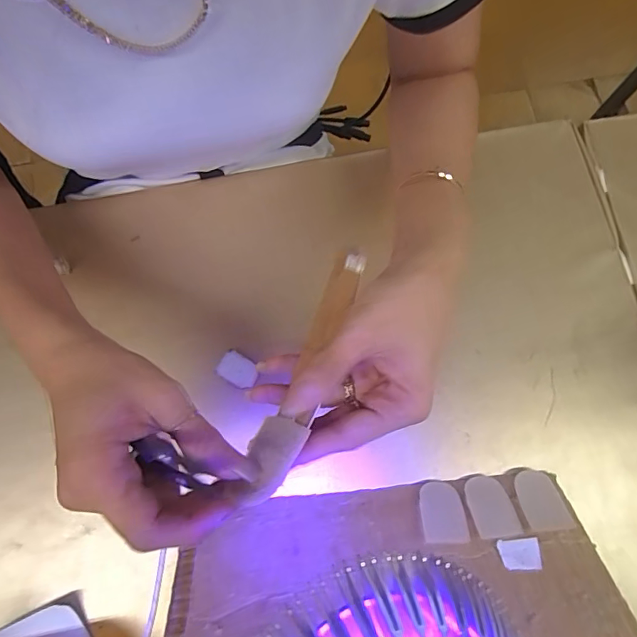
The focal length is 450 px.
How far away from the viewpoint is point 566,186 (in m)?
0.443

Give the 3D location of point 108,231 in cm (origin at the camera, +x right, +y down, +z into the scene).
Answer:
(-19.0, -7.8, 41.2)

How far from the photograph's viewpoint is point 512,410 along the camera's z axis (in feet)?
1.264

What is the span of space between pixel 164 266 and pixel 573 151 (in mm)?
409

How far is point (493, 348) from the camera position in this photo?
40.0 centimetres

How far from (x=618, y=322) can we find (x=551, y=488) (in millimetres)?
164

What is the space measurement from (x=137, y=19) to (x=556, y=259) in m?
0.383

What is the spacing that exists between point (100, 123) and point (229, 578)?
0.308 m

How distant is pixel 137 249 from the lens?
1.349ft

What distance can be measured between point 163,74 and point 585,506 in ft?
1.414

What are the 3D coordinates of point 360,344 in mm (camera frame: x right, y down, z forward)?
(22, 13, 235)

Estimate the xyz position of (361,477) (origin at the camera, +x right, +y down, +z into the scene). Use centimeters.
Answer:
(3.6, 13.2, 37.6)

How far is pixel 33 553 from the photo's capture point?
35.8cm

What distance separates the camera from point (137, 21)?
220 millimetres

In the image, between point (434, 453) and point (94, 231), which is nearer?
point (434, 453)

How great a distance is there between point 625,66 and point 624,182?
1091mm

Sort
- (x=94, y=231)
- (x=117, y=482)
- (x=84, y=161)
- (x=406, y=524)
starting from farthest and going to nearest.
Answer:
(x=94, y=231) → (x=406, y=524) → (x=84, y=161) → (x=117, y=482)

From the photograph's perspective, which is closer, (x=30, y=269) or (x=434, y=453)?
(x=30, y=269)

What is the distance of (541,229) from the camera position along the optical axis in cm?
43.7

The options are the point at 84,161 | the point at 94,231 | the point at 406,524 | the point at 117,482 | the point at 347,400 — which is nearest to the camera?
the point at 117,482

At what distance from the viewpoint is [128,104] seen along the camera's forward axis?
0.254m

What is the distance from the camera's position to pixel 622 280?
420mm

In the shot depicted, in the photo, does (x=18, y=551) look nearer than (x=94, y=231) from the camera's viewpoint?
Yes
